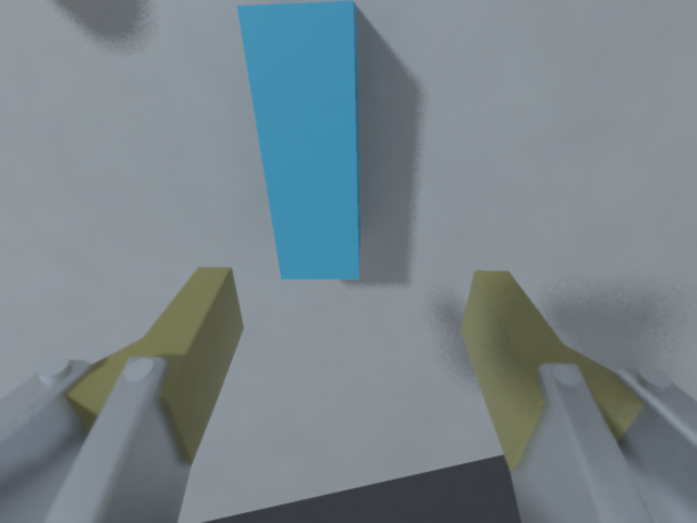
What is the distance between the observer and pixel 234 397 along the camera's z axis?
1.103 ft

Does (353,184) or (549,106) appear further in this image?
(549,106)

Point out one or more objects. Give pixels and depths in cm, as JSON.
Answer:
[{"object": "block", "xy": [307, 131], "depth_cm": 15.8}]

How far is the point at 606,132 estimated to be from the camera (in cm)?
19.8

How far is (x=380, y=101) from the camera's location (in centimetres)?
19.5

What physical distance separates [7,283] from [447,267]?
0.32 metres

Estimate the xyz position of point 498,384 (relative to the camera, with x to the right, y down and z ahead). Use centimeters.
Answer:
(3.2, 2.6, 7.9)

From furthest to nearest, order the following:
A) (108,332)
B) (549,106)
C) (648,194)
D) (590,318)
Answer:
(108,332) > (590,318) > (648,194) > (549,106)

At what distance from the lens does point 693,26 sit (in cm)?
17.1

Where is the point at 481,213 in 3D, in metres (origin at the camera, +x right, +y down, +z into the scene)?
(0.082, -0.030, 0.227)

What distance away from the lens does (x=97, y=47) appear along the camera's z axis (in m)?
0.19

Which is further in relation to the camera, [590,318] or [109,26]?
[590,318]

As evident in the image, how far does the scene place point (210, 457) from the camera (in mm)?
394

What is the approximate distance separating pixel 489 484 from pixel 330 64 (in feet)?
7.45

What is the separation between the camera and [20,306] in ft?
0.94

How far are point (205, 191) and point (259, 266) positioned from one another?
0.06 metres

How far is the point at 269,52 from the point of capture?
0.14m

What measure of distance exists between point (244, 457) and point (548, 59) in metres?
0.43
